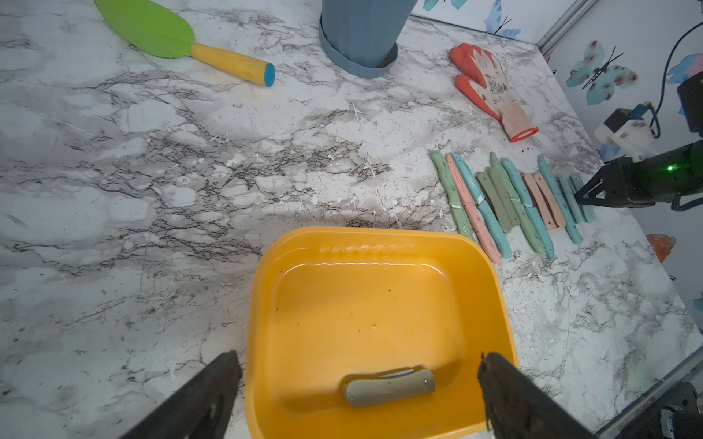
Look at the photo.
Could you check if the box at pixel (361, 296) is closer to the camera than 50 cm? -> Yes
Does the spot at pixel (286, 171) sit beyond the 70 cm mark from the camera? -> No
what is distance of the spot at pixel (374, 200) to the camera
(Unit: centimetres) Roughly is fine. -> About 33 cm
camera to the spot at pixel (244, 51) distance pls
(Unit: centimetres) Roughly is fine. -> About 34 cm
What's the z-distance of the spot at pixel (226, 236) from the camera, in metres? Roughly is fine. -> About 0.26 m
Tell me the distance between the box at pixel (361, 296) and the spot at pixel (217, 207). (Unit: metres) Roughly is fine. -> About 0.18 m
